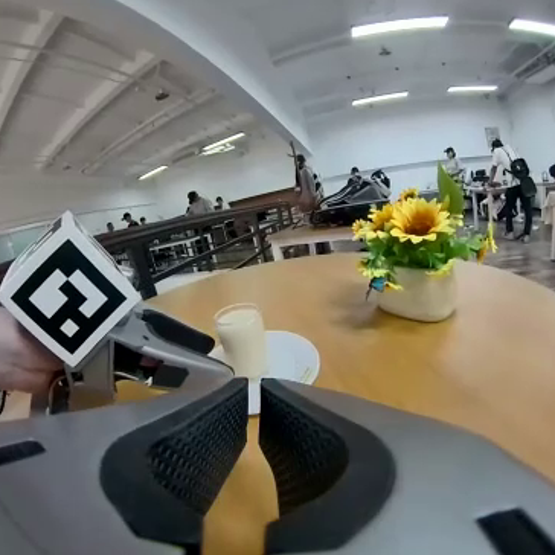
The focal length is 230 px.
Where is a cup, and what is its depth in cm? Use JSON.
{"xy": [238, 322], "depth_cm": 24.2}
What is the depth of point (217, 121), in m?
4.875
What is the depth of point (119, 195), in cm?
619.0
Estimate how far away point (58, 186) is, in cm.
486.5
